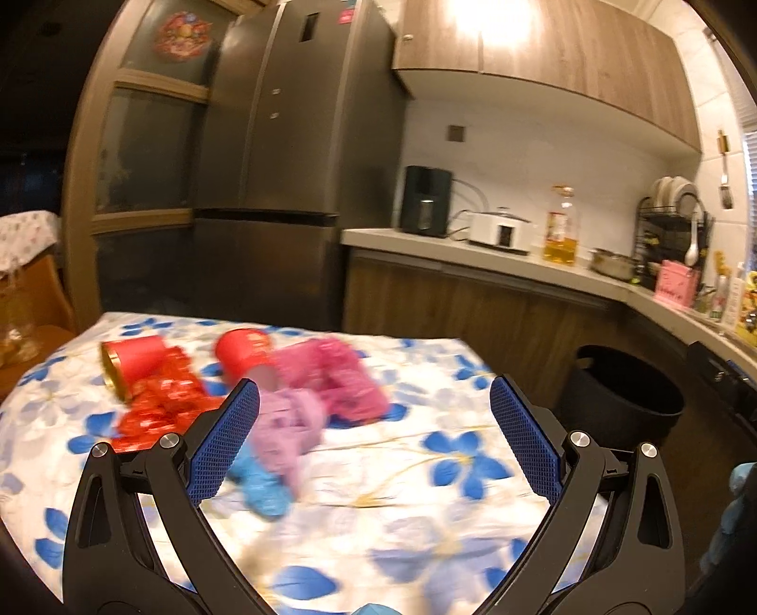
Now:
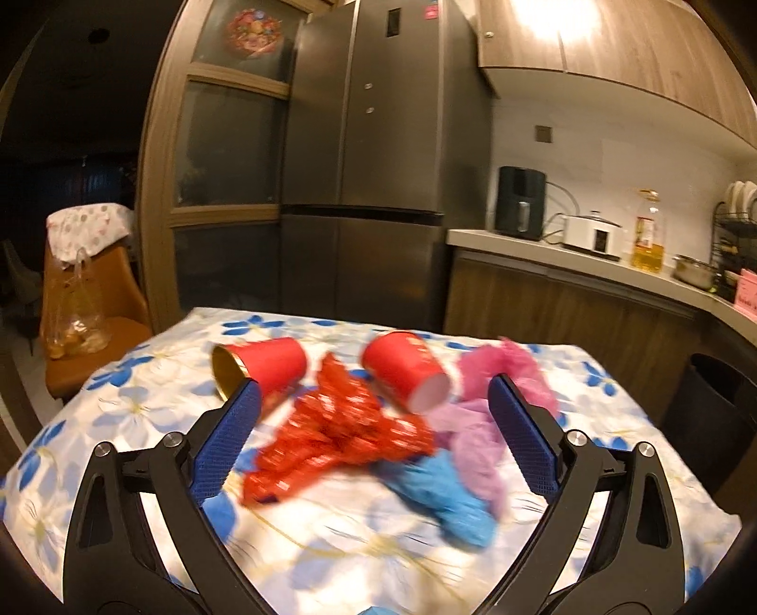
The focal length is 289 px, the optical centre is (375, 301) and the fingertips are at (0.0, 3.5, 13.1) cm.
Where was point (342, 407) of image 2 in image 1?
[173, 388]
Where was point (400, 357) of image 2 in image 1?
[237, 350]
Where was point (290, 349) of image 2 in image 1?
[155, 344]
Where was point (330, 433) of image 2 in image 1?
[165, 409]
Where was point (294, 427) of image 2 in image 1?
[142, 404]
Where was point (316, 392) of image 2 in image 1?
[158, 377]
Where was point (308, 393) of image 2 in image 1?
[153, 378]
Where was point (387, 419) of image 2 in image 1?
[206, 399]
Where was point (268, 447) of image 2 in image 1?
[123, 419]
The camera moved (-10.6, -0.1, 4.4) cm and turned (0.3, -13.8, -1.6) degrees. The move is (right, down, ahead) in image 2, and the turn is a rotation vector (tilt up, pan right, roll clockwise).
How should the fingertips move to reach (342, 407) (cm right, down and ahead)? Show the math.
Match in image 1: (173, 388)
Lens distortion: too large to triangulate
Depth by eye ≈ 19.5 cm
Right of the camera ≈ -2.3 cm
Down from the camera ≈ 7.5 cm
From the fingertips = (right, down, depth) - fingertips = (-2.3, 7.5, 19.5) - (0.0, 3.5, 13.1) = (-2.3, 4.0, 6.4) cm
If I closed now, would that point be between the fingertips? no
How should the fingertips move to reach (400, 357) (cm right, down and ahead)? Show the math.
Match in image 1: (237, 350)
Lens distortion: too large to triangulate
Depth by eye ≈ 28.1 cm
Right of the camera ≈ 2.5 cm
Down from the camera ≈ 5.6 cm
From the fingertips = (right, down, depth) - fingertips = (2.5, 5.6, 28.1) - (0.0, 3.5, 13.1) = (2.5, 2.1, 15.0) cm
If I closed now, would that point be between the fingertips? no
